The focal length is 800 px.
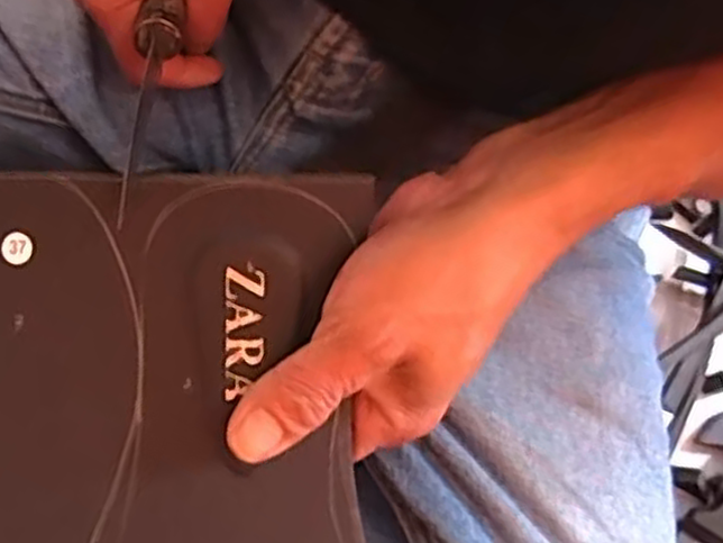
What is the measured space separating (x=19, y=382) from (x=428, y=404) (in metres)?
0.136

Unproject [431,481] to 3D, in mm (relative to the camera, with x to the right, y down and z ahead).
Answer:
(24, 80, 332)

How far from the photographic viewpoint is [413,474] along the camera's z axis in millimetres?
329

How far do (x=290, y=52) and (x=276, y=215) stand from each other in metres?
0.133

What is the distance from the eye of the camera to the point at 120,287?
0.263 meters

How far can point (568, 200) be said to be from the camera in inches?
10.61

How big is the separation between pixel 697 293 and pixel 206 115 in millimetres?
343

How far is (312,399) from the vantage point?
0.262 metres

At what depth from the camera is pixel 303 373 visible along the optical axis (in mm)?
261

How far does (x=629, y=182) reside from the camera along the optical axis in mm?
278

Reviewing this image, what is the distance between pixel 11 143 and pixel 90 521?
19.4cm

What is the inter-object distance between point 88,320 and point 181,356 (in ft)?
0.111

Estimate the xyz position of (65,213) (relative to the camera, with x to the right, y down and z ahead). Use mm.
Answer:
(-101, -20, 259)

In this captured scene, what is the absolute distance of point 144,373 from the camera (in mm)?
268

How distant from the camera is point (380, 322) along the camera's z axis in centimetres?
25.3

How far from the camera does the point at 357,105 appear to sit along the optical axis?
0.366m

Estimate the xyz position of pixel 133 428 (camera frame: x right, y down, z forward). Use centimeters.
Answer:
(-7.9, 5.3, 27.0)
